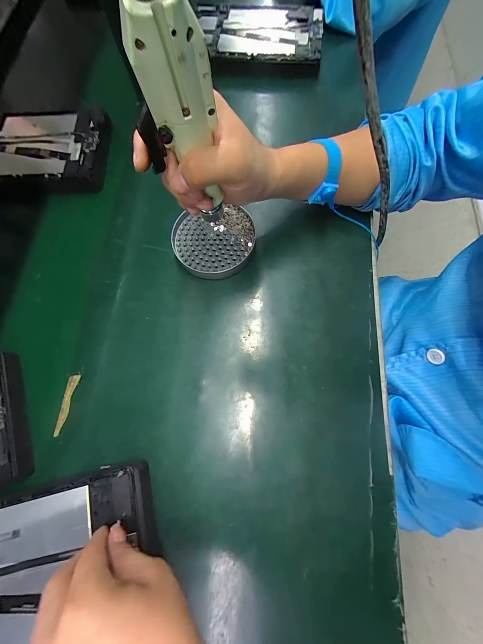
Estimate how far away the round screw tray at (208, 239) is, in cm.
32.6
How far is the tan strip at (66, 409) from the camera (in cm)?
28.5
